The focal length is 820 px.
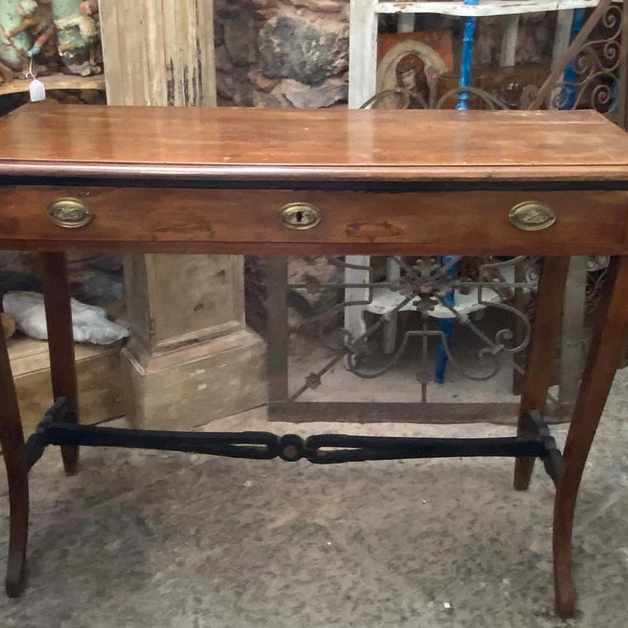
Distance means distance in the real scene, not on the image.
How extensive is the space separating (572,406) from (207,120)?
144cm

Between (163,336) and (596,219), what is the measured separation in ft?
4.23

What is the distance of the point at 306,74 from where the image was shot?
92.6 inches

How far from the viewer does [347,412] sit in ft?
8.01

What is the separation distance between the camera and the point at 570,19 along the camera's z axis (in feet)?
8.27

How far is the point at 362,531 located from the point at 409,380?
0.75 metres

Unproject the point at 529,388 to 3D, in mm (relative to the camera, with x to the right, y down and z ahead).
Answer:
(543, 187, 2067)

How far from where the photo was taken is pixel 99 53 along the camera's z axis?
2.18m

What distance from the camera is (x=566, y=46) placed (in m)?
2.56

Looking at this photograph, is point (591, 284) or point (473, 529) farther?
point (591, 284)

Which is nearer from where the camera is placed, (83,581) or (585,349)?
(83,581)

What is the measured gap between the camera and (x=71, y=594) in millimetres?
1834

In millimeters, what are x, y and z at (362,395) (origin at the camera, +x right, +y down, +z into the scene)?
(154, 259, 2616)

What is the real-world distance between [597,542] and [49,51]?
1.92 meters

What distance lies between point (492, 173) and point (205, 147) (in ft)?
1.68

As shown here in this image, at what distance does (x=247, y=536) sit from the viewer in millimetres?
2017

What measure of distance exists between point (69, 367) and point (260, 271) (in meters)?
0.82

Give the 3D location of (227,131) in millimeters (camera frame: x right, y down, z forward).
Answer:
(-171, -360, 1617)

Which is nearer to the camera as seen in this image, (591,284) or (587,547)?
(587,547)

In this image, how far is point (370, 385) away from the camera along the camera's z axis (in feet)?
8.75

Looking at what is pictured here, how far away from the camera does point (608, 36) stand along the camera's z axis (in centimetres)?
281
